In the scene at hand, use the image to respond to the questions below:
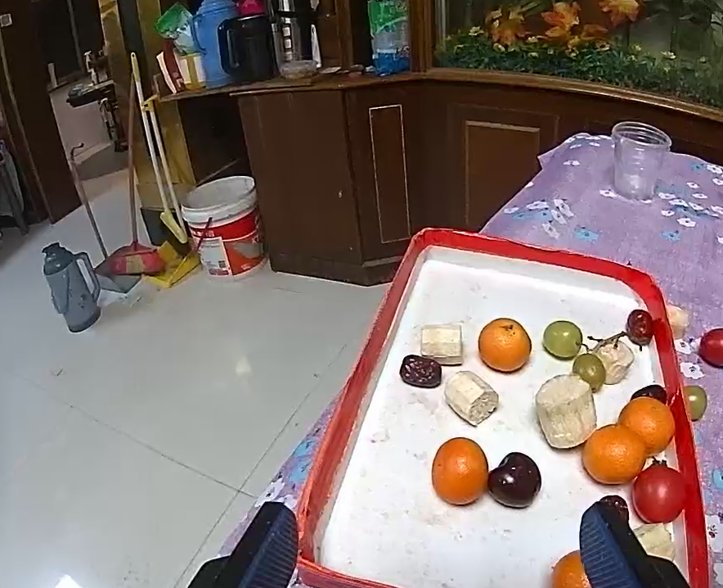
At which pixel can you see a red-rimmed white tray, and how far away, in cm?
[348,415], 28.5 cm

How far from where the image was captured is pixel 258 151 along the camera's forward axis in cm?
170.5

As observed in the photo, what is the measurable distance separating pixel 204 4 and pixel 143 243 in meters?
1.248

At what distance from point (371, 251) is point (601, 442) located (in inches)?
61.74

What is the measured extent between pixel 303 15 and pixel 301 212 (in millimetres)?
747

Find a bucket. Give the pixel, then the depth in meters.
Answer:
(220, 225), 1.878 meters

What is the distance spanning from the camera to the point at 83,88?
3987mm

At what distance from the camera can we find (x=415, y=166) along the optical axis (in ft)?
5.380

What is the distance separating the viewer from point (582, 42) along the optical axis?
1226mm

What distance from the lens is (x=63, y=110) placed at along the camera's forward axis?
378.4 cm

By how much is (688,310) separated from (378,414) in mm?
286

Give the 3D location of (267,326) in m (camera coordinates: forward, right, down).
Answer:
(1.727, -0.328, 0.105)

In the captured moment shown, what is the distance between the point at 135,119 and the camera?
1906 mm

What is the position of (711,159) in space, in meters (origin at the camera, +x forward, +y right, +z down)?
(1.149, 0.959, -0.430)

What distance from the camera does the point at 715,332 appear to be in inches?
12.46

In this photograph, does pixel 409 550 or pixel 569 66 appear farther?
pixel 569 66

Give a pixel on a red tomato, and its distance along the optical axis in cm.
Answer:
(720, 347), 30.9 cm

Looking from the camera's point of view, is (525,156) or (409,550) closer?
(409,550)

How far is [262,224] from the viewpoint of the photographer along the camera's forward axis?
6.326ft

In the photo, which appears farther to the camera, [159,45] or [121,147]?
[121,147]
